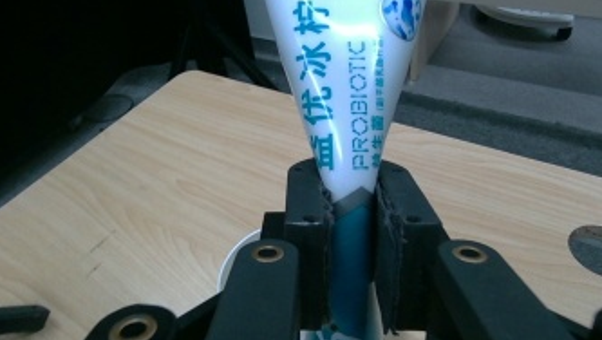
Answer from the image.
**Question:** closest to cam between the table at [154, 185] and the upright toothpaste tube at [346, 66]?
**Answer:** The upright toothpaste tube.

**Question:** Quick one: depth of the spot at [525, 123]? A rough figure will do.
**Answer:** 1331 mm.

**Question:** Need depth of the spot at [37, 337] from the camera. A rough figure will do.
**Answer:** 330 mm.

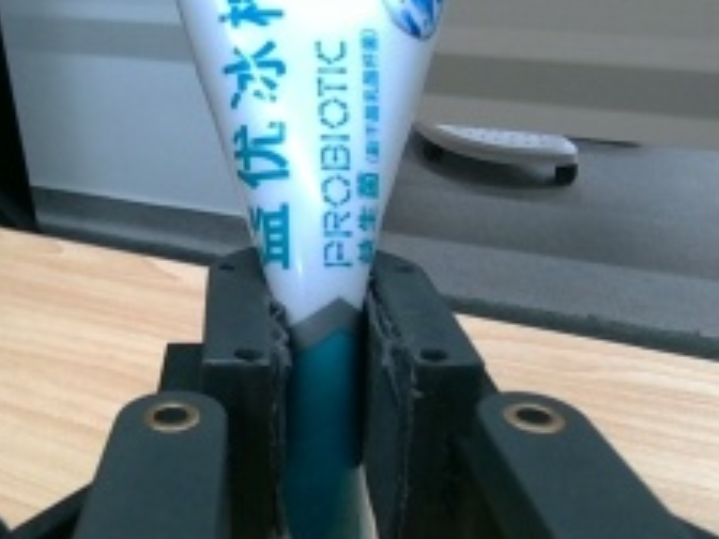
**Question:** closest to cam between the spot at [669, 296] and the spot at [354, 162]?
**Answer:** The spot at [354, 162].

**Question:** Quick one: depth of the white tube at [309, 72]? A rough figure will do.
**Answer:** 82 mm.

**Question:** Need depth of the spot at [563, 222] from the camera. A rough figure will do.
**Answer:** 1767 mm.

